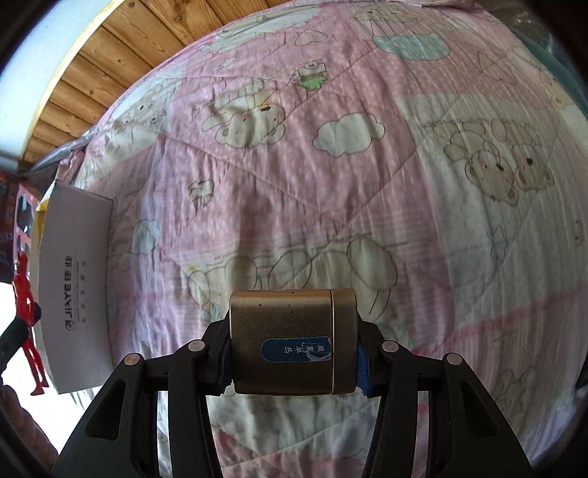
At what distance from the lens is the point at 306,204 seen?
0.182 meters

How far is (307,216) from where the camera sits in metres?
0.180

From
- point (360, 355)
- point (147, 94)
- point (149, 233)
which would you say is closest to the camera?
point (360, 355)

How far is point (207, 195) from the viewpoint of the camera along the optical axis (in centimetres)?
21.6

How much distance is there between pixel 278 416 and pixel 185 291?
15.0 centimetres

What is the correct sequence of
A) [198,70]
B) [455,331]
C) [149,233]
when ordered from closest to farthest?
[455,331]
[149,233]
[198,70]

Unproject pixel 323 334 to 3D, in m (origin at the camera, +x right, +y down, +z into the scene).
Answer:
(0.012, 0.033, 0.078)

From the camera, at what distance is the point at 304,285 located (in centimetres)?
17.1

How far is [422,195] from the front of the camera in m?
0.153

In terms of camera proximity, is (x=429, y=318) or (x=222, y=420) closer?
(x=429, y=318)

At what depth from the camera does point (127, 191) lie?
27.1cm

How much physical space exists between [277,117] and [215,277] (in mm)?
168

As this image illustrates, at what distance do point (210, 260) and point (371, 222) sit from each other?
5.70 inches

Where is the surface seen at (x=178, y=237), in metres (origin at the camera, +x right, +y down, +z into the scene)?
(-0.119, -0.006, 0.220)

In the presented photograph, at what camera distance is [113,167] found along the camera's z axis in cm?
30.7

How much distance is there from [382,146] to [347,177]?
4.3 cm

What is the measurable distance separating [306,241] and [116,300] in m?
0.285

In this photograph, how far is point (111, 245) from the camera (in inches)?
10.58

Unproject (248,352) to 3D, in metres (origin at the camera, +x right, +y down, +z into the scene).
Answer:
(-0.016, 0.042, 0.079)

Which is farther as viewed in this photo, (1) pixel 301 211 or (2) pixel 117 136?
(2) pixel 117 136

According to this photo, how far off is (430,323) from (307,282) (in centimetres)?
10.2

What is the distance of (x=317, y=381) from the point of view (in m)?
0.074

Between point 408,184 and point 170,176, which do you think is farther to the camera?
point 170,176
